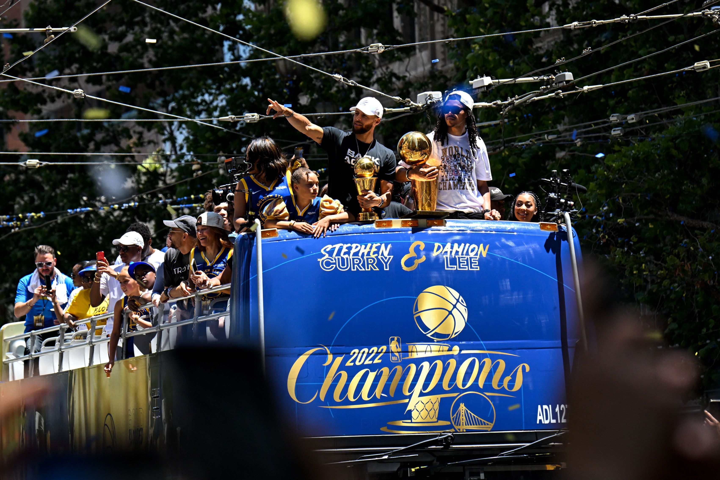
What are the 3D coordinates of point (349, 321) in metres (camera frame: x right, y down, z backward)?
(-0.07, 0.59, -13.89)

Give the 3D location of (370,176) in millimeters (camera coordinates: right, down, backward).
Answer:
(81, -500, -15180)

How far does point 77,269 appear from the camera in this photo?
29016mm

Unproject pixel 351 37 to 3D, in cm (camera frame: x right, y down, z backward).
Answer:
(-22, -498, -4762)

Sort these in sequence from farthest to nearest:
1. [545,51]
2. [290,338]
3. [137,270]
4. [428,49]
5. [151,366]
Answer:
[428,49], [545,51], [137,270], [151,366], [290,338]

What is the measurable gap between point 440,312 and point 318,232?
115 cm

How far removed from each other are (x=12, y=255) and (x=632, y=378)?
97.3ft

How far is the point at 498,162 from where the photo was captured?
32.0 metres

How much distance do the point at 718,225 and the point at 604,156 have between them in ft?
14.9

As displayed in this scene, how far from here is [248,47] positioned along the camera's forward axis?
43.6m

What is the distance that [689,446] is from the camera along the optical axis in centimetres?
1864

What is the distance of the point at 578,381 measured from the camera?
14312 millimetres

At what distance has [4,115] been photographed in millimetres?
48000

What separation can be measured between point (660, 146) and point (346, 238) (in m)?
13.2

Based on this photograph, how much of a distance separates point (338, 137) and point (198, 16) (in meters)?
29.3

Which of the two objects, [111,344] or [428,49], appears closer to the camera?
[111,344]

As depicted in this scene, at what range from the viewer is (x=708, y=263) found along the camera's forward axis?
25109 mm

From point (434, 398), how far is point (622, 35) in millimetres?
17342

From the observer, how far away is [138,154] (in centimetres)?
3741

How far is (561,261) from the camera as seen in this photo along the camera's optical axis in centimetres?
1467

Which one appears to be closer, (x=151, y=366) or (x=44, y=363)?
(x=151, y=366)

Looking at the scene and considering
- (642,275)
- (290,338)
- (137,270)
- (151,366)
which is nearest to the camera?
(290,338)

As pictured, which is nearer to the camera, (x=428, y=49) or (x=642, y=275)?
(x=642, y=275)
